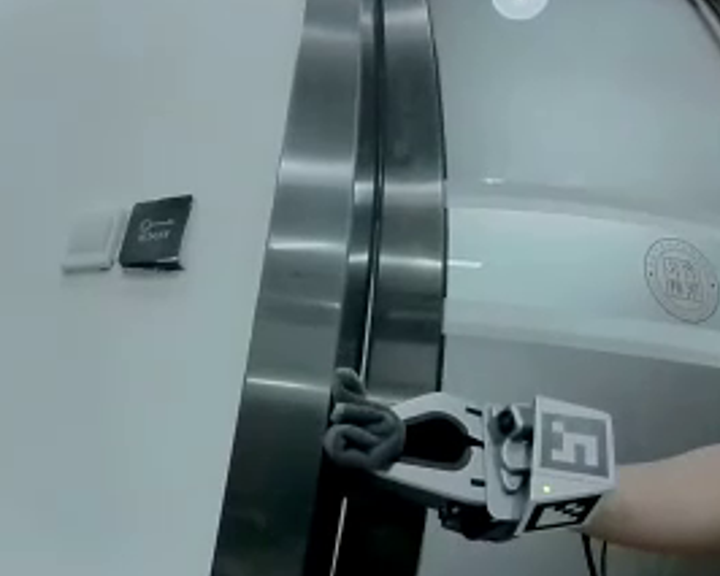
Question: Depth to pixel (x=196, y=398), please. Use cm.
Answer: 34.8 cm, roughly.

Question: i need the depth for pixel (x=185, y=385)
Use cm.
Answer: About 35.5 cm.

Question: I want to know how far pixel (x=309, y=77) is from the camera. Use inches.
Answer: That's 18.0 in.

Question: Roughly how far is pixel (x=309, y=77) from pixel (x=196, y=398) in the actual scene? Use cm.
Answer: It comes to 37.0 cm.

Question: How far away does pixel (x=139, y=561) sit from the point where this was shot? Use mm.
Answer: Pixel (x=139, y=561) sits about 282 mm away.

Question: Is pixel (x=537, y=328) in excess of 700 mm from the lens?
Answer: no

